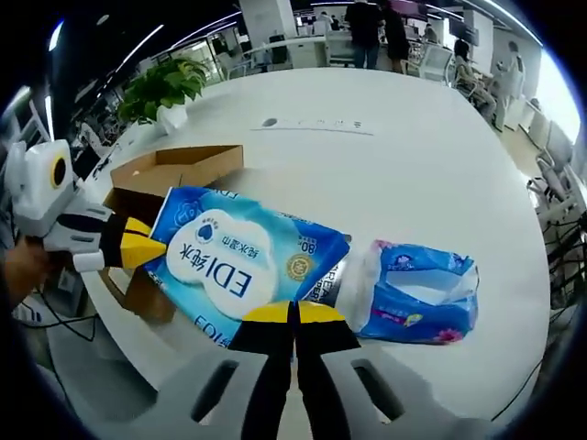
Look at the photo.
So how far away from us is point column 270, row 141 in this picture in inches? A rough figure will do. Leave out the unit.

15

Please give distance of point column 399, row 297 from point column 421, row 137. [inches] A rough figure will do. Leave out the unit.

14

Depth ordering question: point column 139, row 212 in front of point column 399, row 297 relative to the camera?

no

